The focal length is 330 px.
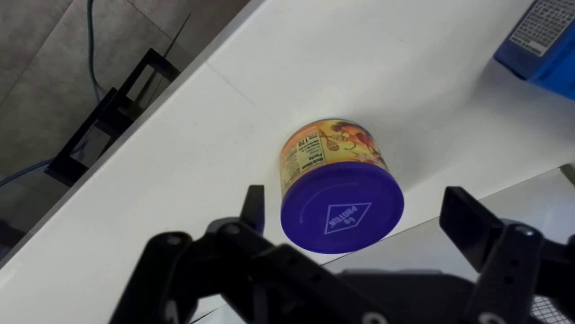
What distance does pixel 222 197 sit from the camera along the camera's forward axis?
0.30 meters

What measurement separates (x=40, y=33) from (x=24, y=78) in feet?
0.54

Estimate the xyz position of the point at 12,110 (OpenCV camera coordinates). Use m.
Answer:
(-0.880, -0.166, 1.048)

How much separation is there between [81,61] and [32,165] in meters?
0.48

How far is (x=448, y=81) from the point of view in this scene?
242 millimetres

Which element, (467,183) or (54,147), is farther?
(54,147)

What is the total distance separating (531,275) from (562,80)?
0.17m

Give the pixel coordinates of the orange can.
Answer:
(341,184)

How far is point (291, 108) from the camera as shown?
9.72 inches

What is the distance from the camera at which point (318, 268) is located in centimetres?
8.8

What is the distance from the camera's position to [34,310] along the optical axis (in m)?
0.39

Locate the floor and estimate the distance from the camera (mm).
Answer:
(54, 59), 964 mm

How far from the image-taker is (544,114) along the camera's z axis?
268 millimetres

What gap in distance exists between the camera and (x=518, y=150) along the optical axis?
0.29 m

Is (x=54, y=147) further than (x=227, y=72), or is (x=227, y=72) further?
(x=54, y=147)

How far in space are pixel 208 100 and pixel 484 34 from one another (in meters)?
0.20

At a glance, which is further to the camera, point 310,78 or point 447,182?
point 447,182

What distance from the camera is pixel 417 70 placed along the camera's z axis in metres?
0.23

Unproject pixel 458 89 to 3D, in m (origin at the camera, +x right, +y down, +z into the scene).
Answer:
(0.127, -0.055, 0.247)
